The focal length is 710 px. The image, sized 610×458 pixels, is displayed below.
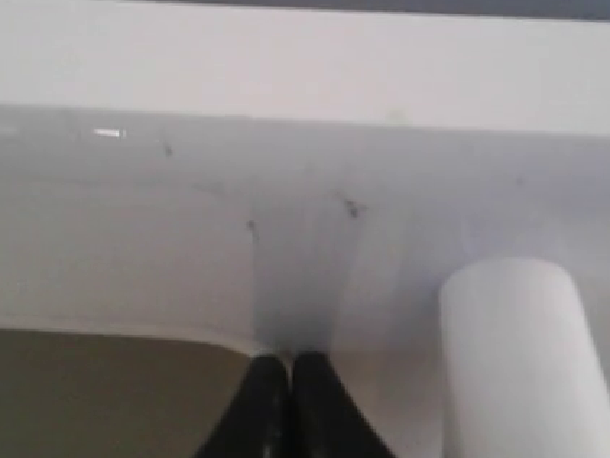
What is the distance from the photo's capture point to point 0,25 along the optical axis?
10.3 centimetres

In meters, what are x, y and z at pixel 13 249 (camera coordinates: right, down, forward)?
(-0.045, 0.003, 0.109)

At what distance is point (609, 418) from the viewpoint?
9.0 cm

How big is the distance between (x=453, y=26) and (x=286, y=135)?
0.105ft

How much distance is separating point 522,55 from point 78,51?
6.2cm

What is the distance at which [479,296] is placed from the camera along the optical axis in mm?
101

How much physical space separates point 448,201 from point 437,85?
0.051 feet

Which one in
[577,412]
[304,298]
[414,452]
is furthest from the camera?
[414,452]

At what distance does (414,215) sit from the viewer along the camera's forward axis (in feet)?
0.325

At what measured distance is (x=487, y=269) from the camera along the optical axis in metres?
0.103

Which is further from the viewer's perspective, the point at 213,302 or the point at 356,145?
the point at 213,302

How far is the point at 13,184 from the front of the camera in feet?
0.328

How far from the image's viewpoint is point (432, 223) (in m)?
0.100

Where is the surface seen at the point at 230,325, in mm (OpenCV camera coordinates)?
(-12, 16, 119)

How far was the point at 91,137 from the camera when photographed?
0.309ft

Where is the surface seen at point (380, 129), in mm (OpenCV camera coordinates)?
(10, -13, 92)

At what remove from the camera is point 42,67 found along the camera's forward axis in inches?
3.82

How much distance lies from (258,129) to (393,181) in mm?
20

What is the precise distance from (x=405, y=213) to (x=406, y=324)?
2.4cm

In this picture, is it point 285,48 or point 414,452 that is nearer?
point 285,48

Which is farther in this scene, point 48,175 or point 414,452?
point 414,452

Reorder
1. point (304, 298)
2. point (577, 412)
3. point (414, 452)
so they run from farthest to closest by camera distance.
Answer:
1. point (414, 452)
2. point (304, 298)
3. point (577, 412)

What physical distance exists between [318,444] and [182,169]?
0.131 ft
